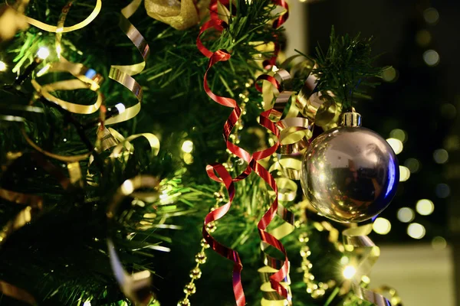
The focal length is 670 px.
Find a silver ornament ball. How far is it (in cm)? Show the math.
Position in the image: (349, 174)
Endpoints: (301, 176), (399, 171)
Size in the image = √((399 − 301)² + (176 − 171)²) = 98 px
Physical size ≈ 6.0 cm
Distance = focal length × physical size ÷ size in the image = 670 × 6.0 ÷ 98 = 41.0 cm
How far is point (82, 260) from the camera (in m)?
0.383
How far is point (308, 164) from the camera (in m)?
0.425
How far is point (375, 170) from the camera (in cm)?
40.7
